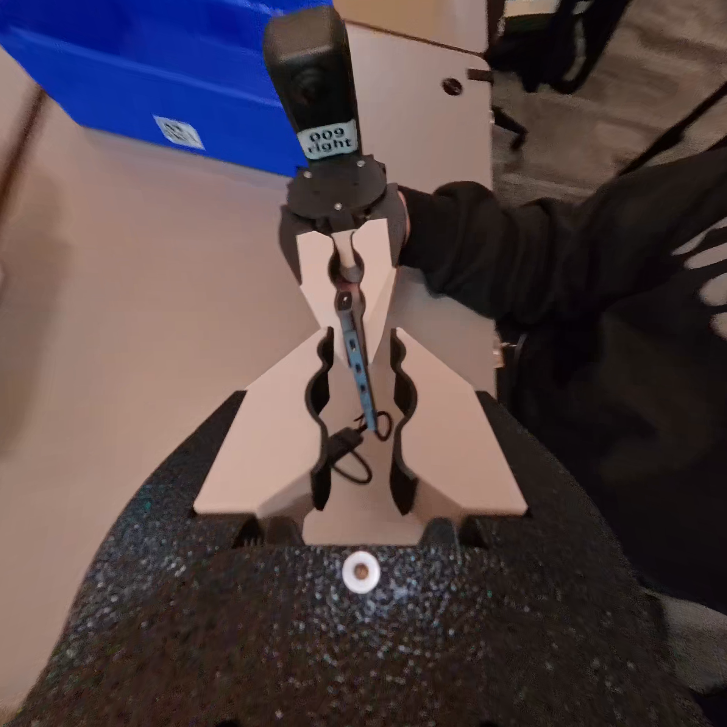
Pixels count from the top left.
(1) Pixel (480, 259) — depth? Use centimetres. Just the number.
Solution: 32.5
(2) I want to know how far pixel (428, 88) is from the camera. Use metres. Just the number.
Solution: 0.470
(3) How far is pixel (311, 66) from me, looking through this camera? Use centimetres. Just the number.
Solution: 15.7
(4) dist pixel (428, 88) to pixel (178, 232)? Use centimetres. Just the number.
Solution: 43.0
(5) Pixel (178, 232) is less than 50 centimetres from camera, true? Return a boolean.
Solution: True
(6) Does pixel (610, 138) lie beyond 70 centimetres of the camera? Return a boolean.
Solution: True
